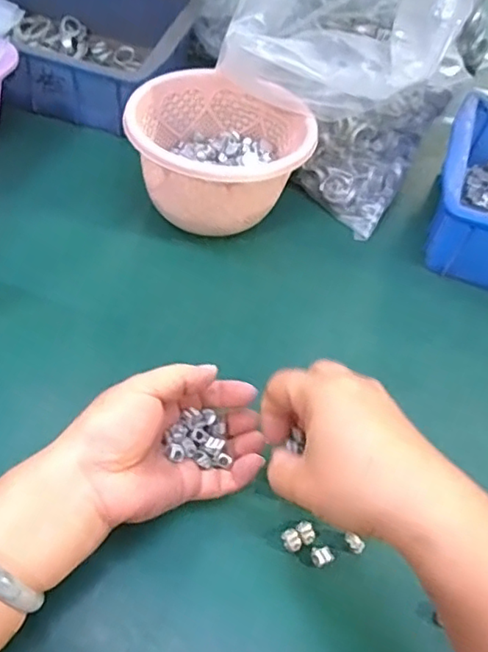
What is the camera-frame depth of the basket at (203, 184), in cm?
49.3
